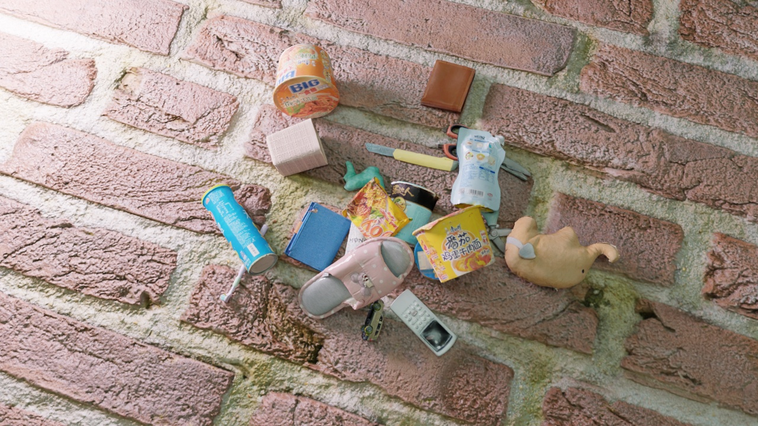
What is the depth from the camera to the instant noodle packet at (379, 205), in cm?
111.3
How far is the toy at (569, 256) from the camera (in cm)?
112.7
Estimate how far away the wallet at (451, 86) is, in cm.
128.5
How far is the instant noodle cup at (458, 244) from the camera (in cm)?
101.0
